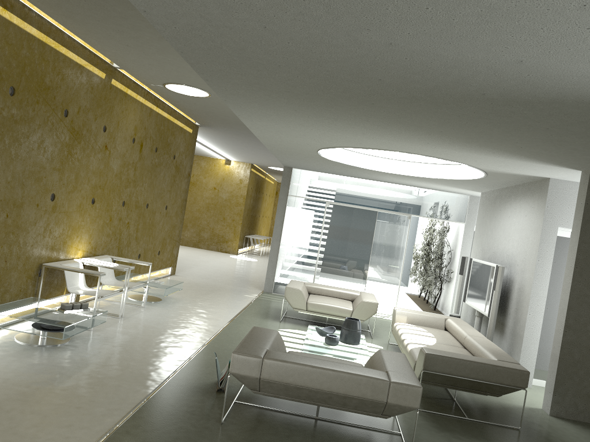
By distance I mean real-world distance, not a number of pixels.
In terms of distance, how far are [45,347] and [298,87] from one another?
357 cm

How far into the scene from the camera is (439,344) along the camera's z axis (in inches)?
246

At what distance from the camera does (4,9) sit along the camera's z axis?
4709 mm

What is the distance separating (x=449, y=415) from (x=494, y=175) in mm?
3560

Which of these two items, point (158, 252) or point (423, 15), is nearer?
point (423, 15)

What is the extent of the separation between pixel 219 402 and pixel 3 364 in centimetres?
193

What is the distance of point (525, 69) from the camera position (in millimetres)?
2843

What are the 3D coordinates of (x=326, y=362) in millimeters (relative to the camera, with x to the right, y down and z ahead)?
(254, 1121, 4051)

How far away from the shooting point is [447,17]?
2347 mm

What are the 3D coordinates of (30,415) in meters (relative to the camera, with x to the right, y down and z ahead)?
(-1.86, 1.37, 3.60)

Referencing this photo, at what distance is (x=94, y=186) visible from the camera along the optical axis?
697 cm

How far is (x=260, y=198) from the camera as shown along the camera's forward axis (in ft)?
70.6

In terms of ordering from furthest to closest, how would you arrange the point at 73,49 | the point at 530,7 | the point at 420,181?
1. the point at 420,181
2. the point at 73,49
3. the point at 530,7

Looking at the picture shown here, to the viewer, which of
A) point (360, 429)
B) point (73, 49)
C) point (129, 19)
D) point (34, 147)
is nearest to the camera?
point (360, 429)

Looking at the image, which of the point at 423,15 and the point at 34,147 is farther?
the point at 34,147

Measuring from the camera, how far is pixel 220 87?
448 cm

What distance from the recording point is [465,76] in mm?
3125

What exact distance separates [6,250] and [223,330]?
9.41 ft

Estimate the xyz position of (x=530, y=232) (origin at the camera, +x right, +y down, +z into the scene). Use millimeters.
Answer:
(3184, 160, 6913)

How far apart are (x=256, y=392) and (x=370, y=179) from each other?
23.3 ft

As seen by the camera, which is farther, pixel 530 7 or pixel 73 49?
pixel 73 49

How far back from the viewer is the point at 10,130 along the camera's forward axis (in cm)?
506

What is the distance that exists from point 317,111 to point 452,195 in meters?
6.50
